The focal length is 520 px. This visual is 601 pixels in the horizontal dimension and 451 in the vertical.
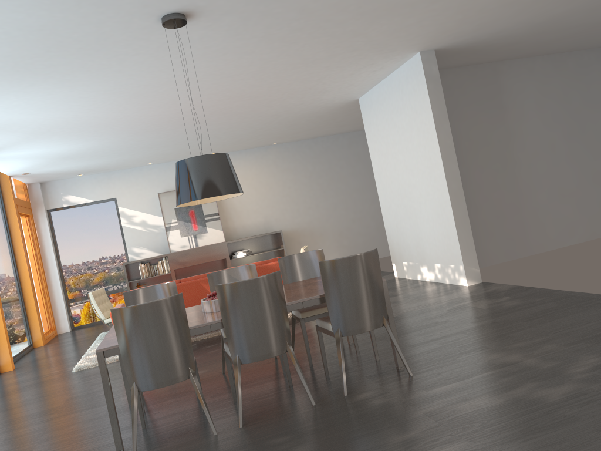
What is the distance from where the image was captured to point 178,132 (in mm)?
8728

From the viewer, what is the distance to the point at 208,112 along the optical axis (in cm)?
778

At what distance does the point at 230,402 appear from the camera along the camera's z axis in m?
4.08

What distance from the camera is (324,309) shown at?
15.5 feet

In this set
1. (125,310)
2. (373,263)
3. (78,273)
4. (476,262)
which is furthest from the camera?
(78,273)

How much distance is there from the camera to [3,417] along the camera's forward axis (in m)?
5.02

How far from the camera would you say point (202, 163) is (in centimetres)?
409

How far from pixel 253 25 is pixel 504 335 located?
11.6ft

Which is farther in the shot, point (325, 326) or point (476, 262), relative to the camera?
point (476, 262)

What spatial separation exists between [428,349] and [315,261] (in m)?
1.43

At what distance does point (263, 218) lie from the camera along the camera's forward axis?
12.0 m

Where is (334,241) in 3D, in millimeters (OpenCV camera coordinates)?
(806, 494, 12425)

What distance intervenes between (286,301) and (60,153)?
20.3 ft

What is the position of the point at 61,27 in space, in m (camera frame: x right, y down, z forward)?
(-1.87, -1.52, 4.08)

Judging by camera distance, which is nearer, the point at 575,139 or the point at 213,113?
the point at 213,113

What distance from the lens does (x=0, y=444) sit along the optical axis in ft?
13.8

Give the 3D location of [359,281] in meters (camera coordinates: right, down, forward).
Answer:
(0.43, 0.44, 3.76)

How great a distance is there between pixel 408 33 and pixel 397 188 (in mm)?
2822

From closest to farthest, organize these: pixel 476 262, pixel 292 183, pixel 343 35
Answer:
pixel 343 35 → pixel 476 262 → pixel 292 183

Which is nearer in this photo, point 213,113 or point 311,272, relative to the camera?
point 311,272

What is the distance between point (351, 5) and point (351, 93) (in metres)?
3.66

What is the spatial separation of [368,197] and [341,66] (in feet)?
20.3

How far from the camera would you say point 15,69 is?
471 centimetres
